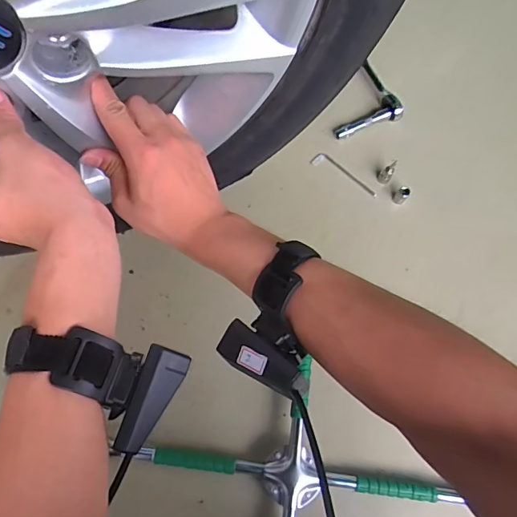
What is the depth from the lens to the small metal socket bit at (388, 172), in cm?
65.2
